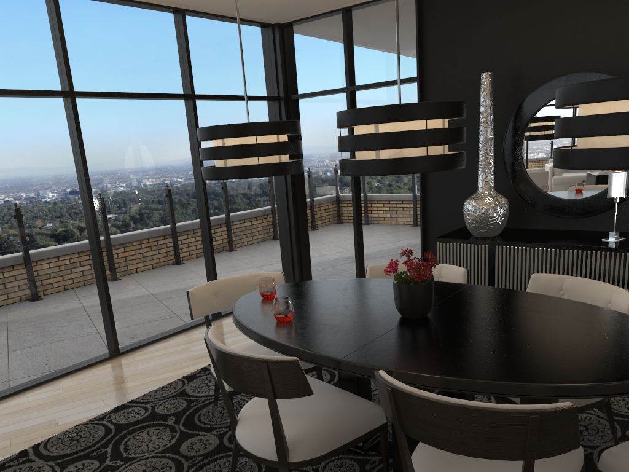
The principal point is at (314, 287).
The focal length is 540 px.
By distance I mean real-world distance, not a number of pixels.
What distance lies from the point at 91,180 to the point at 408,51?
2.86 metres

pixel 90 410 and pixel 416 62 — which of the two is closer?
pixel 90 410

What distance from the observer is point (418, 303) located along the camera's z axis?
2.37 metres

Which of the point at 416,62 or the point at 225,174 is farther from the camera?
the point at 416,62

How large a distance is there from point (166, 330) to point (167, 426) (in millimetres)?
1745

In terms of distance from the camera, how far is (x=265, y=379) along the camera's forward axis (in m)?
2.04

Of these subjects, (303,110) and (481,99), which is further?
(303,110)

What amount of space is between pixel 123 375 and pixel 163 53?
2641 mm

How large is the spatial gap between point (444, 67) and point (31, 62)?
315 centimetres

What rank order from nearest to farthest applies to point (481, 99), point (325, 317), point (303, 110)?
point (325, 317) → point (481, 99) → point (303, 110)

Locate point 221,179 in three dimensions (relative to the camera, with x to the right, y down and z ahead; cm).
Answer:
(-46, -54, 267)

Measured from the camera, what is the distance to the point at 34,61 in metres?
3.74

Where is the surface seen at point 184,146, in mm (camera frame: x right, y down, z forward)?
(-1143, -1243, 4769)

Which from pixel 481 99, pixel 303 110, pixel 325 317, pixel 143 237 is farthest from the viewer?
pixel 303 110

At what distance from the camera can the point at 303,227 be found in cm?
590

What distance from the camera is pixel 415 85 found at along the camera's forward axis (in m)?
4.73

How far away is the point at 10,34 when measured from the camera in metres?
3.61

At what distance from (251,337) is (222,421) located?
96 centimetres

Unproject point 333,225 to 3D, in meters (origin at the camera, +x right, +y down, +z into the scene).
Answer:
(0.20, -0.65, 5.65)

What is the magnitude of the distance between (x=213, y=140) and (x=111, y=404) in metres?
1.90

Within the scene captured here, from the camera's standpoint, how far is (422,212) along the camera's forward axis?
4938 mm

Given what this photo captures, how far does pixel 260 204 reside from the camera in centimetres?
555

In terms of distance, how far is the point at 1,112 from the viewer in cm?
361
